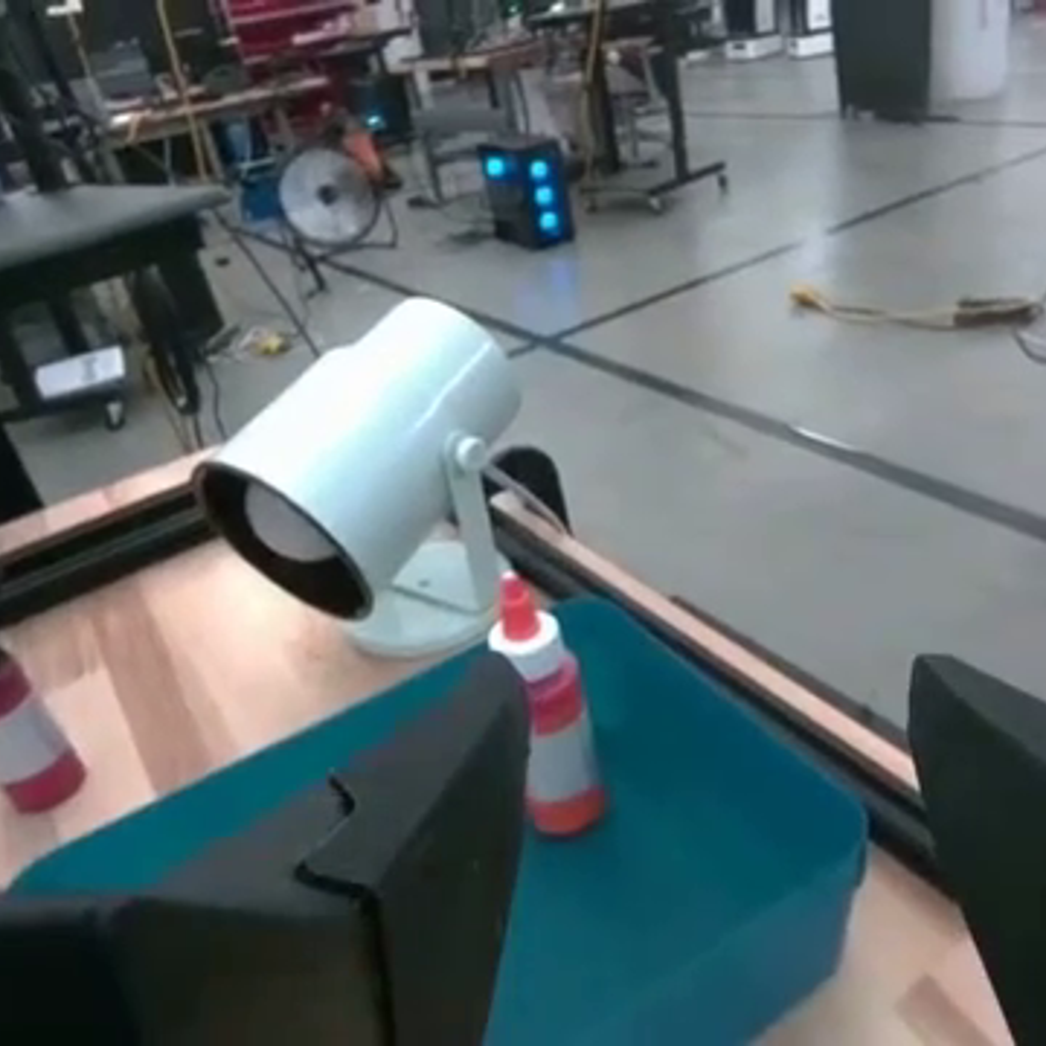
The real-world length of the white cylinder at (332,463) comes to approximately 17.2 cm.
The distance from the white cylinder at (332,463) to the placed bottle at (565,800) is 19.0 cm.
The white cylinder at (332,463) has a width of 9.6 cm.
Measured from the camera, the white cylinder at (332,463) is 44.0 cm away.
